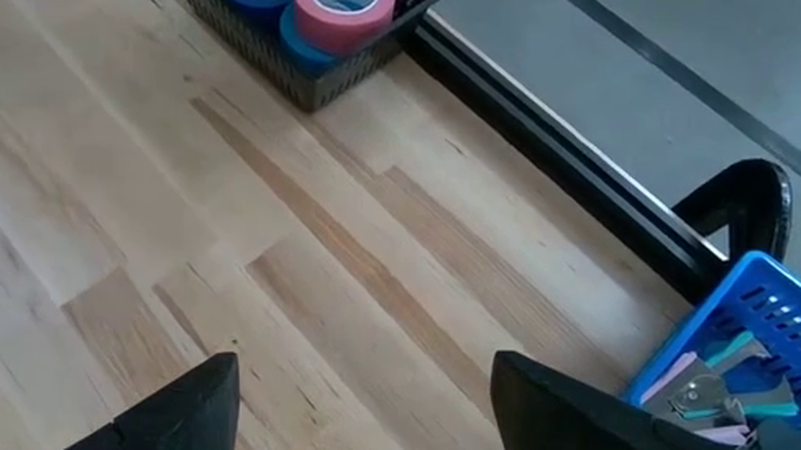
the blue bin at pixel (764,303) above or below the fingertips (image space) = above
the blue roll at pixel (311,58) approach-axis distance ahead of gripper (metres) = 0.26
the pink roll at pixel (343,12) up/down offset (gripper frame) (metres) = 0.09 up
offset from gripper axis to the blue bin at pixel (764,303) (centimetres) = 21 to the right / 5 down
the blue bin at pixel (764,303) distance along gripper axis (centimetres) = 15
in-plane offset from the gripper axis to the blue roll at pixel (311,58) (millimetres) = 18 to the left / 69 up
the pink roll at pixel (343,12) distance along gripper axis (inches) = 10
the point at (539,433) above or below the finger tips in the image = below
